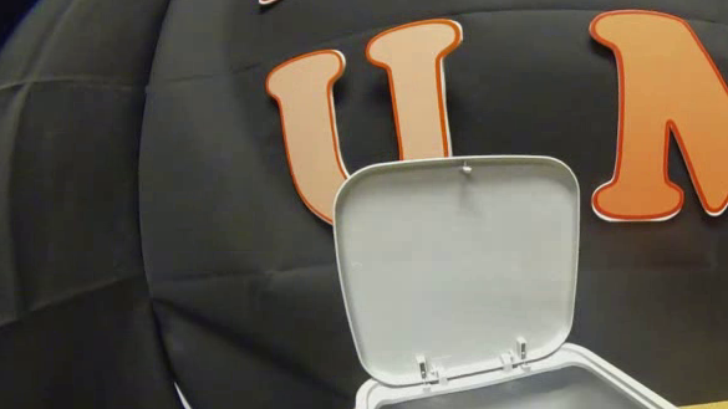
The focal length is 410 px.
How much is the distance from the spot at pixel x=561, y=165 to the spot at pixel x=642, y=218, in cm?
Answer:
21.3 cm
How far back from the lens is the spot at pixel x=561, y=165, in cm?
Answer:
29.7 cm
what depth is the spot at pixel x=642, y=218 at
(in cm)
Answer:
40.3 cm
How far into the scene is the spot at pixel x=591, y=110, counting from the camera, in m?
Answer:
0.419 m
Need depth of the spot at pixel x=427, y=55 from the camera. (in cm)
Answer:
48.9 cm
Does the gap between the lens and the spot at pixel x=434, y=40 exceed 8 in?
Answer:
Yes
